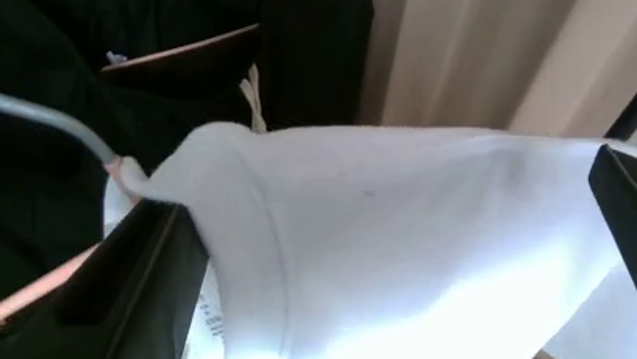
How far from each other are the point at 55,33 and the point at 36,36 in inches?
0.49

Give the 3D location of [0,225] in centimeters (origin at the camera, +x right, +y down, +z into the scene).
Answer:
(-27.5, 4.0, 46.2)

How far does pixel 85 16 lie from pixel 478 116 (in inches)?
19.13

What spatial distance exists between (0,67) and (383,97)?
453mm

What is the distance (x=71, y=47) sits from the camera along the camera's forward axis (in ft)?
1.282

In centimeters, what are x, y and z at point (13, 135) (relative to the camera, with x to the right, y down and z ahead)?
(-23.9, -3.5, 41.9)

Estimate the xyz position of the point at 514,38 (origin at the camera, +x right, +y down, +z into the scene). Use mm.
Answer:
(232, -167, 570)

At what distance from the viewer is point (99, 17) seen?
42.8cm

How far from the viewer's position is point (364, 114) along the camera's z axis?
28.80 inches

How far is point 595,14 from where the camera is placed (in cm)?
51.4

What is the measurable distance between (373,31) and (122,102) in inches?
12.43

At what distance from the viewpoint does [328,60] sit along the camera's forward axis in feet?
1.858

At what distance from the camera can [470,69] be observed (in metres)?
0.622

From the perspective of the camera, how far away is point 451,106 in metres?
0.680

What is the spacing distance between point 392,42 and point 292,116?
16.1cm

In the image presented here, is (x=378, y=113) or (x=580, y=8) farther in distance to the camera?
(x=378, y=113)

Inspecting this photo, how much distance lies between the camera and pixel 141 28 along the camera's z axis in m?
0.454

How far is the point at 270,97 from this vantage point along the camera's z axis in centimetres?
54.1

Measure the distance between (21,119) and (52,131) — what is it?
0.026m

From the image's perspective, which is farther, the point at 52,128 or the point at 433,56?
the point at 433,56
